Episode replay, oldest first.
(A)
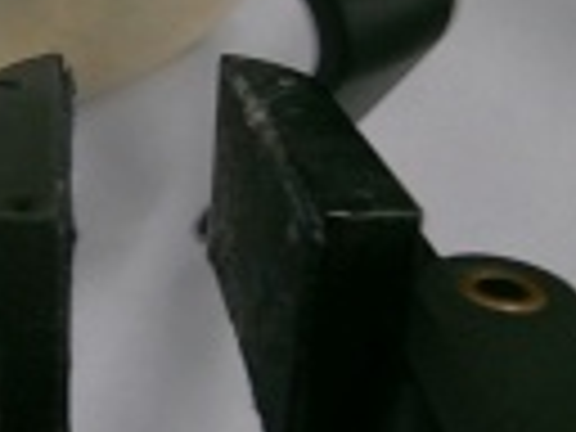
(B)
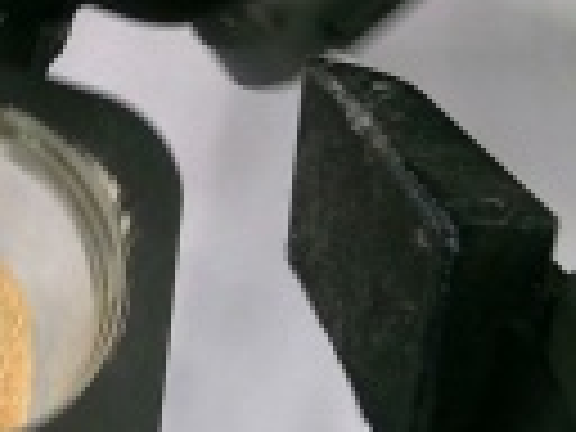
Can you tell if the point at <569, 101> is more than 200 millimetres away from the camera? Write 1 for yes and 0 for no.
1
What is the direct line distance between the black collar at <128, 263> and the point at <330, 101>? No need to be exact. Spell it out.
sixty-four millimetres
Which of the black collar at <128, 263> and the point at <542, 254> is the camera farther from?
the black collar at <128, 263>
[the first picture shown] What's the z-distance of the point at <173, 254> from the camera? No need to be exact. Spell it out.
one hundred seventy-two millimetres
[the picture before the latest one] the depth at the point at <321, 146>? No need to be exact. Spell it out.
eighty-eight millimetres
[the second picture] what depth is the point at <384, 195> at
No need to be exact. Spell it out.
ninety millimetres
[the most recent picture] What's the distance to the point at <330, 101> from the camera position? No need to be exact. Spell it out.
one hundred three millimetres
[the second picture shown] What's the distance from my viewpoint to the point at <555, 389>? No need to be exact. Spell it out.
eighty-one millimetres
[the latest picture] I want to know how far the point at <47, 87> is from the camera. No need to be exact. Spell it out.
one hundred sixty-three millimetres
